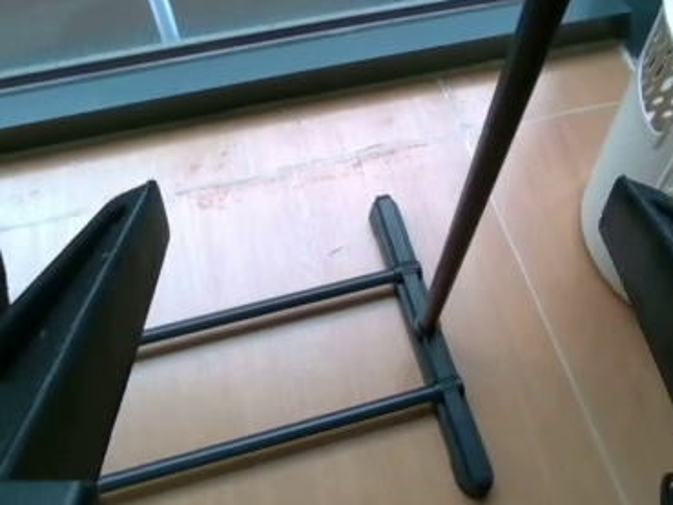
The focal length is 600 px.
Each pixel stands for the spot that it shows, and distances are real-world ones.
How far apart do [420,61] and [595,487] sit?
0.486 m

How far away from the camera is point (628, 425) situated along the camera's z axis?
20.96 inches

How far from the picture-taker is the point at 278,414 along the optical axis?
20.78 inches

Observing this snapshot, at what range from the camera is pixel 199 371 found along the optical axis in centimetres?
54.4

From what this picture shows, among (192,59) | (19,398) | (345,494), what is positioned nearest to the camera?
(19,398)

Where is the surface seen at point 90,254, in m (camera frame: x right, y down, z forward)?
(-0.068, 0.000, 0.165)

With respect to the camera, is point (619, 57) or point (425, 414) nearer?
point (425, 414)

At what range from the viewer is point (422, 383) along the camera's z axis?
0.542 m

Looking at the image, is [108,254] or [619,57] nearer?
[108,254]

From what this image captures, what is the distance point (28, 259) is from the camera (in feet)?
1.969

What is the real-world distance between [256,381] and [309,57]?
1.227ft

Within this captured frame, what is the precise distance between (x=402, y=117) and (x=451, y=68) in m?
0.101

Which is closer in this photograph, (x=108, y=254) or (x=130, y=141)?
(x=108, y=254)

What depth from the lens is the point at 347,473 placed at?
50.4cm

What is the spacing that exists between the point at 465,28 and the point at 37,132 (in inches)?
19.97

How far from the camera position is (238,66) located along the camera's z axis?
0.676 m

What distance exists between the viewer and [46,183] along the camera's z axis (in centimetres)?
63.6

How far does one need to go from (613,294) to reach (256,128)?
42.0 centimetres

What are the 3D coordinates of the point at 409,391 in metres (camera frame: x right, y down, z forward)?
(0.065, 0.123, 0.539)

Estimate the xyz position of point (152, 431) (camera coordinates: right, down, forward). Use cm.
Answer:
(-15.9, 15.4, 52.4)

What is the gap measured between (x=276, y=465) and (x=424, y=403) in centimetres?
13.7

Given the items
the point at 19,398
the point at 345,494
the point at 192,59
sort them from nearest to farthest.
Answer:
the point at 19,398, the point at 345,494, the point at 192,59

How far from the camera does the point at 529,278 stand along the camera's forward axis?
59.8cm
